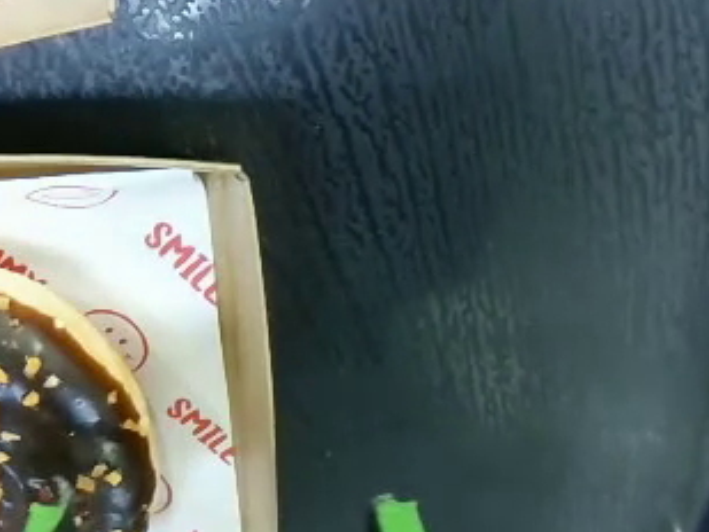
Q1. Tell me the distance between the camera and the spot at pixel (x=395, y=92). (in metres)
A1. Approximately 0.158 meters.

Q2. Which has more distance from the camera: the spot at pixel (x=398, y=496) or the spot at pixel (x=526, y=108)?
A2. My answer is the spot at pixel (x=398, y=496).

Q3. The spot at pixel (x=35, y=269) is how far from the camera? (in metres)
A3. Close to 0.136 meters.

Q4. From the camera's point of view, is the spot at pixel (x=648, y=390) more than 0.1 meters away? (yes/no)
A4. yes

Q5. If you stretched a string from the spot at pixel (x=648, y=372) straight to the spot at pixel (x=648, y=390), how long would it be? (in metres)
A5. Somewhere around 0.005 meters.

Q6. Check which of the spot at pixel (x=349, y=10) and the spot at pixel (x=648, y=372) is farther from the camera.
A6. I think the spot at pixel (x=648, y=372).

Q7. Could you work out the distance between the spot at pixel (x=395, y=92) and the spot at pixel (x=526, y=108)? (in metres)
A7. Close to 0.026 meters.

